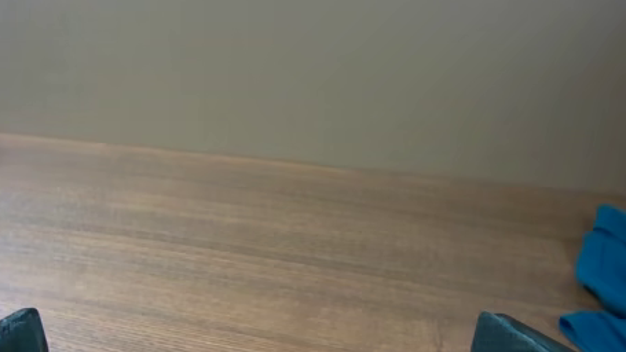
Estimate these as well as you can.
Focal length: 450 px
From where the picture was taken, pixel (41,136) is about 66.7cm away.
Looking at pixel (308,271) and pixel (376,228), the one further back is pixel (376,228).
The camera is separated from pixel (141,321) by 34.3cm.
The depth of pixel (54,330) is 32.4cm.
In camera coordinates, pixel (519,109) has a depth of 58.6cm.
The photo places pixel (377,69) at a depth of 57.8cm.
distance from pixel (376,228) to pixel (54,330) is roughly 32.0cm
